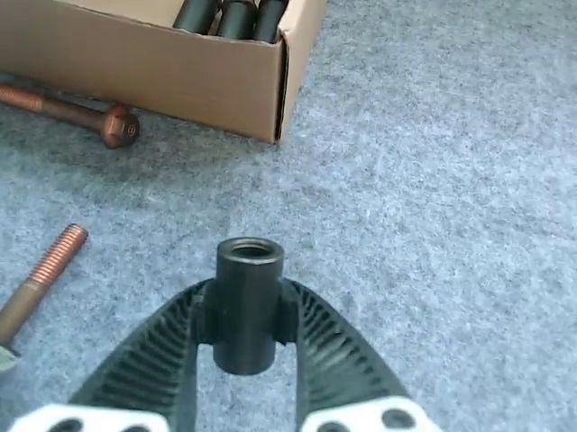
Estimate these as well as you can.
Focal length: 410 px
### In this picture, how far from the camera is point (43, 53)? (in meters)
0.175 m.

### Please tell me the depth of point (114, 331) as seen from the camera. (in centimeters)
16.2 cm.

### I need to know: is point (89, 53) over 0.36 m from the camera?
No.

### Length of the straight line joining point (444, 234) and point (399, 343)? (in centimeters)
5.7 cm.

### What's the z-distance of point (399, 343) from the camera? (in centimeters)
16.8 cm.

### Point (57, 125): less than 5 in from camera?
No.

